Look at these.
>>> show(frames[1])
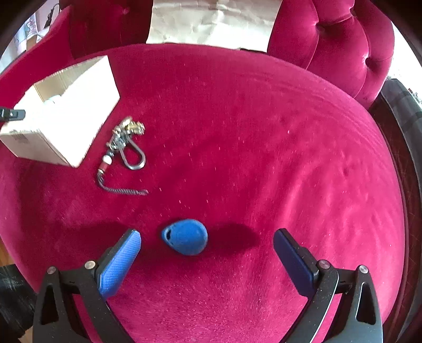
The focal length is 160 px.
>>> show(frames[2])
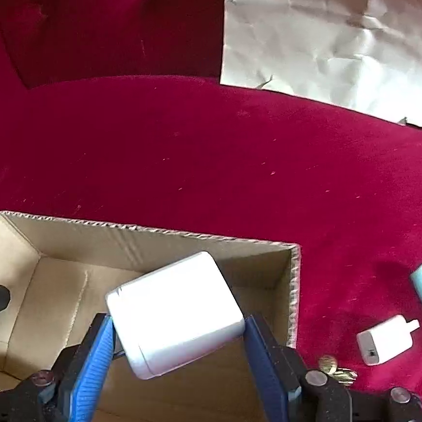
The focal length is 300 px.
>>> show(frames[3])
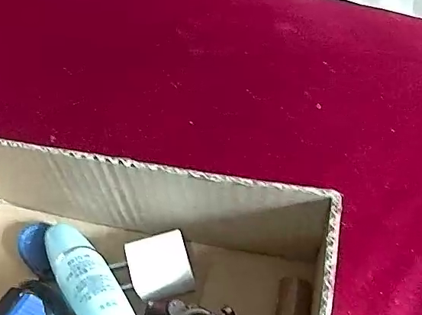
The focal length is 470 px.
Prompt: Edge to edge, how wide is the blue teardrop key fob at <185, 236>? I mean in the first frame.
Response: The true width of the blue teardrop key fob at <185, 236> is 0.031 m.

